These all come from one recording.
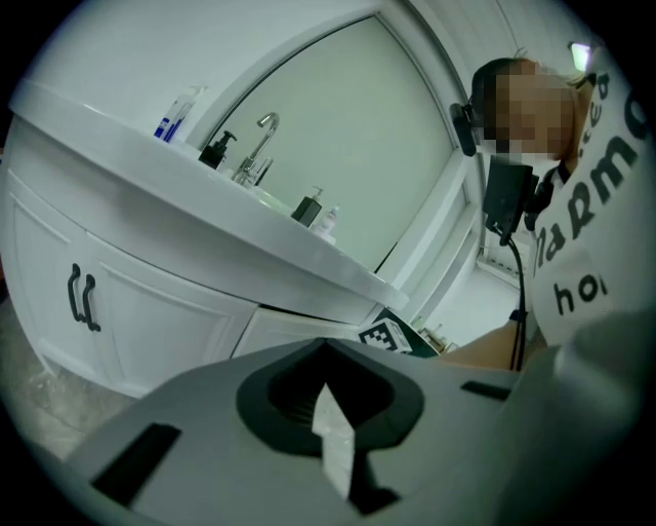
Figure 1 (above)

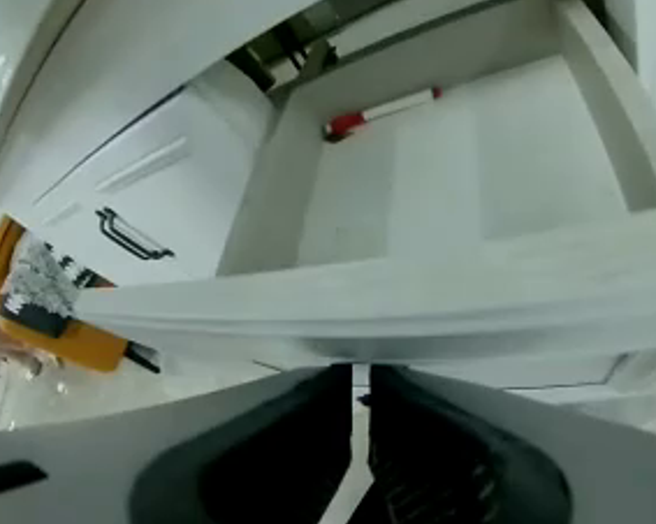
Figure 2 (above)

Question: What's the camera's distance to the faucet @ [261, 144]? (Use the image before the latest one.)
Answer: The distance between the camera and the faucet @ [261, 144] comes out to 41.9 cm.

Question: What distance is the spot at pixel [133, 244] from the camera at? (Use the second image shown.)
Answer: From where the picture was taken, the spot at pixel [133, 244] is about 50.2 cm away.

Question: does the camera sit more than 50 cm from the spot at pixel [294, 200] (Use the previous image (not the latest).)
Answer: yes

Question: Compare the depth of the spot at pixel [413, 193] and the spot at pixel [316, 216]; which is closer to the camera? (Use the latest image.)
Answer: Comparing the spot at pixel [413, 193] with the spot at pixel [316, 216], the nearer to the camera is the spot at pixel [413, 193].

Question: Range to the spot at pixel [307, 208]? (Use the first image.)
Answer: The distance between the lens and the spot at pixel [307, 208] is 57.2 cm.

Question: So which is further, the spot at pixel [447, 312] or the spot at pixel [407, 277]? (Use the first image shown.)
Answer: Out of the spot at pixel [447, 312] and the spot at pixel [407, 277], the one further from the camera is the spot at pixel [447, 312].

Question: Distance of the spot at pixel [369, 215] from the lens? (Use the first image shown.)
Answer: In camera coordinates, the spot at pixel [369, 215] has a depth of 112.1 cm.

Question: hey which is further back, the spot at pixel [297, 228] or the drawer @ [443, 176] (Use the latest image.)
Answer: Given the spot at pixel [297, 228] and the drawer @ [443, 176], the farther one from the lens is the spot at pixel [297, 228].

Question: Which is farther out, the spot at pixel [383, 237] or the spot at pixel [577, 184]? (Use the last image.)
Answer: Comparing the spot at pixel [383, 237] with the spot at pixel [577, 184], the object at greater depth is the spot at pixel [383, 237].

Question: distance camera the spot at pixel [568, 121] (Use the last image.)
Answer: The camera sees the spot at pixel [568, 121] at a depth of 18.0 cm.

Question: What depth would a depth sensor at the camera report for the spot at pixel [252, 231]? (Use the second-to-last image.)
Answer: Looking through the camera, the spot at pixel [252, 231] is about 15.3 cm away.

